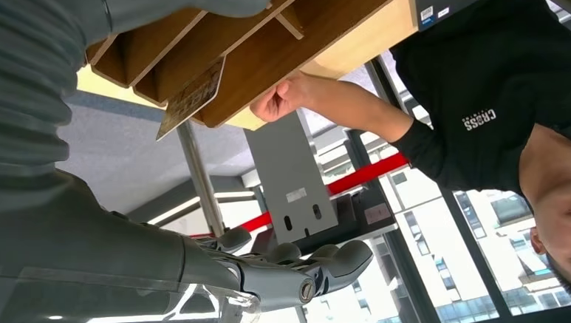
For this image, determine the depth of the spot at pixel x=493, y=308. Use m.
about 2.854 m
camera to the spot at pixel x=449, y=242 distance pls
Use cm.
about 312.1 cm
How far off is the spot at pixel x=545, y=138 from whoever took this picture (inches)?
about 23.2 in
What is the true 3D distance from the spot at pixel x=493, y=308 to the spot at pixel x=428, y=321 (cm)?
about 57.3 cm
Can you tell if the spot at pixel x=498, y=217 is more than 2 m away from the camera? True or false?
true
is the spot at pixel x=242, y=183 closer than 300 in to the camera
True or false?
true
